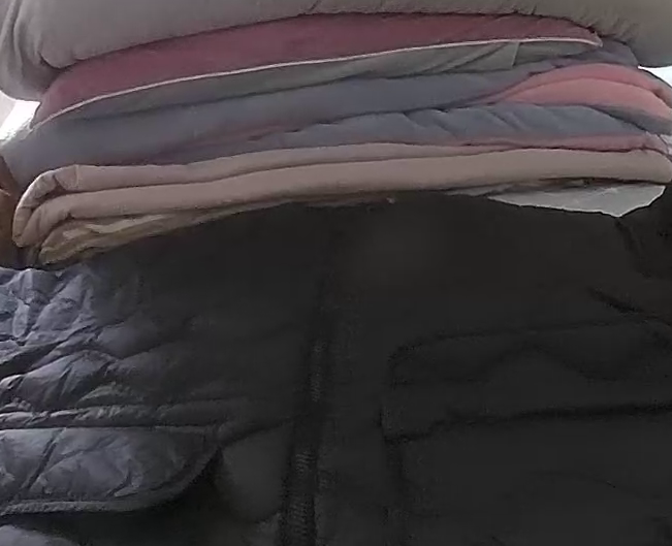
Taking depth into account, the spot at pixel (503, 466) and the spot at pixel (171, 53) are 24.9 inches apart.
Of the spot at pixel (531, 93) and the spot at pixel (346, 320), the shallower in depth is the spot at pixel (346, 320).
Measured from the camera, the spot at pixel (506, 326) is 18.0 inches away.
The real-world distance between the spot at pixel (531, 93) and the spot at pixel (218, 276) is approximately 17.6 inches.
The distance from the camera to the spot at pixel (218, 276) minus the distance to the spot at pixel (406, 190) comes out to -6.9 inches.
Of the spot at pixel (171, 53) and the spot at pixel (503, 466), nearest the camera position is the spot at pixel (503, 466).
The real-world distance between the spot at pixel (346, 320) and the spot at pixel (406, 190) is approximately 12.4 inches.
